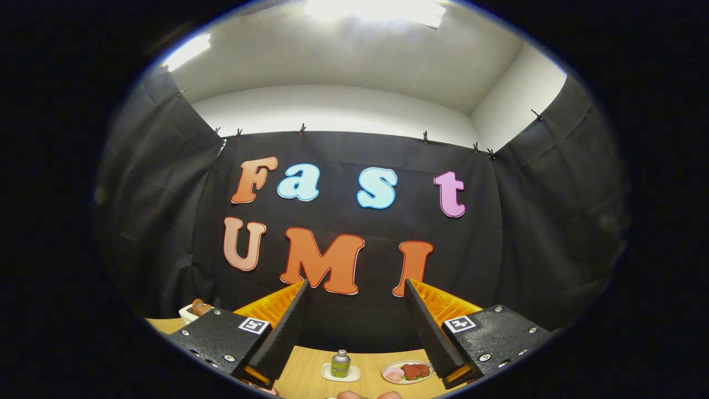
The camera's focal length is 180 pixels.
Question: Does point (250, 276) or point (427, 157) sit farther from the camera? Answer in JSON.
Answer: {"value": "point (427, 157)"}

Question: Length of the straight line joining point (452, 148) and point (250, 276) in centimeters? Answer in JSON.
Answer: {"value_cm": 137.4}

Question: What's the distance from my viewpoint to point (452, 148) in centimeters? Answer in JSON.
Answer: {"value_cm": 94.7}

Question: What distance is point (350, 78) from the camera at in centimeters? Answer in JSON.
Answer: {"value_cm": 160.3}

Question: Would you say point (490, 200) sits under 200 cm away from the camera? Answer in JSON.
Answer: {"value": true}

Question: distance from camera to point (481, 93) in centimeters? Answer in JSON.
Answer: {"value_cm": 131.3}

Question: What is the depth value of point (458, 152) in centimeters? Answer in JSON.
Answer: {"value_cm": 93.6}

